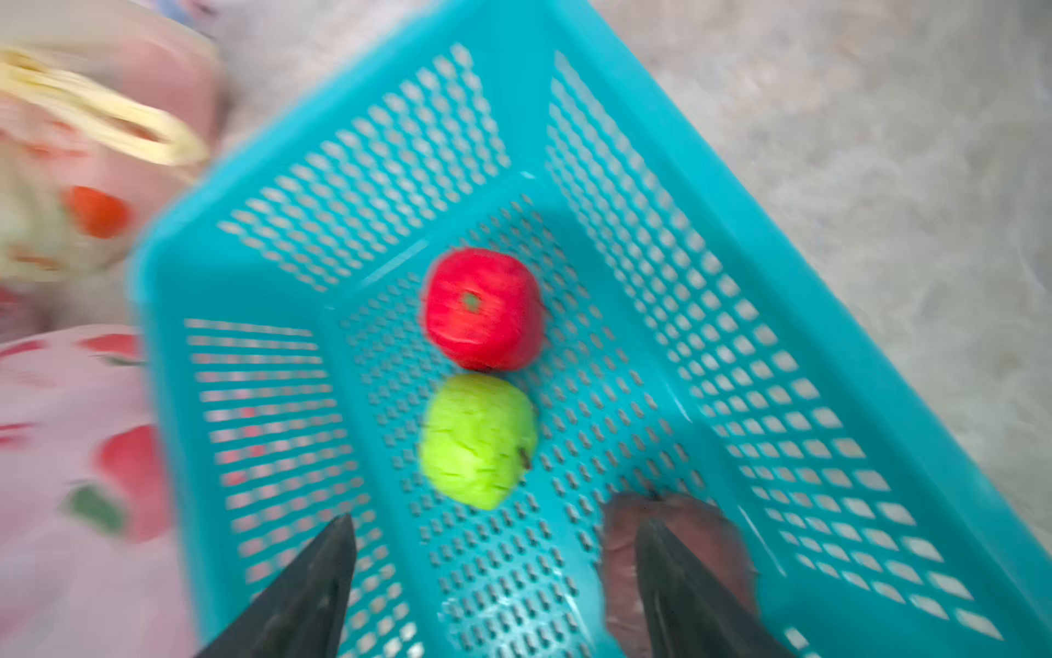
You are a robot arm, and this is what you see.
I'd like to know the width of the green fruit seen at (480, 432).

Approximately 0.061 metres.

